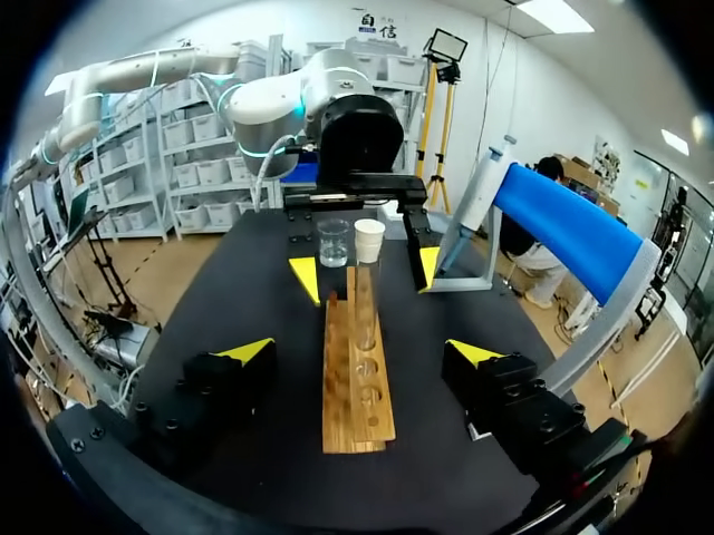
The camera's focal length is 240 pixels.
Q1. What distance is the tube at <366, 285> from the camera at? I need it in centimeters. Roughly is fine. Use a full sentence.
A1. The tube at <366, 285> has a depth from the camera of 18cm.

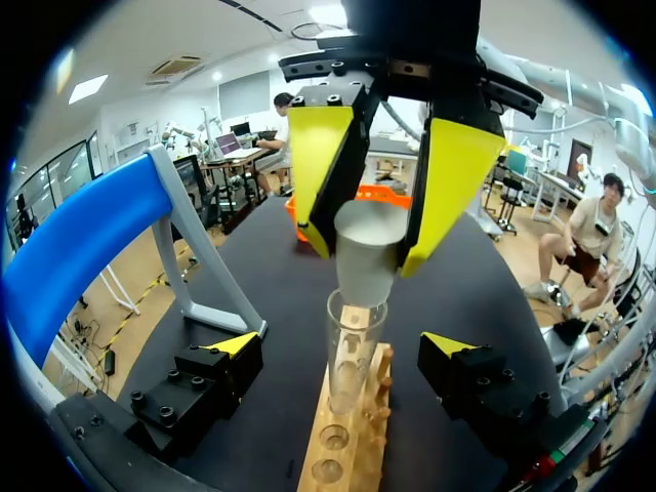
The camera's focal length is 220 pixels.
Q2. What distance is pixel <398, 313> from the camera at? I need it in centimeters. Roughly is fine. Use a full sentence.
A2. Pixel <398, 313> has a depth from the camera of 32cm.

